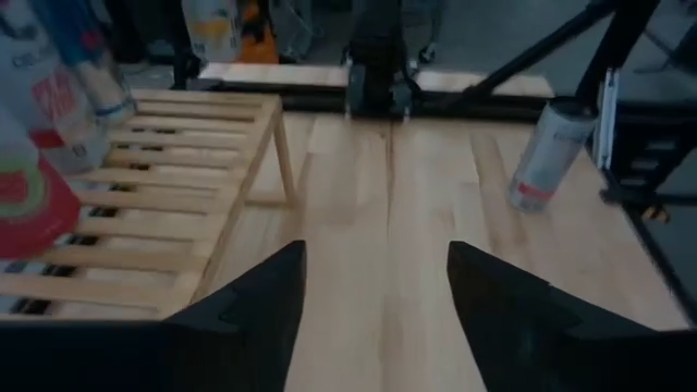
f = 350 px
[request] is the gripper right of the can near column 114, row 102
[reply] yes
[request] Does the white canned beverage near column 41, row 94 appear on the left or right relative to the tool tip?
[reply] left
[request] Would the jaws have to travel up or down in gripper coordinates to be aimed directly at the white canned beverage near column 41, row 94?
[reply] up
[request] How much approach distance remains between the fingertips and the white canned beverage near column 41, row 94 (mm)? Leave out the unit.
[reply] 169
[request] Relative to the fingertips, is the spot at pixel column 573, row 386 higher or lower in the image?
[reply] lower
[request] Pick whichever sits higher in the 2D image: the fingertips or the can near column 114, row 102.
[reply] the can near column 114, row 102
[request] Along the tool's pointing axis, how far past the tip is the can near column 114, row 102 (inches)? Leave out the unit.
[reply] 10.2
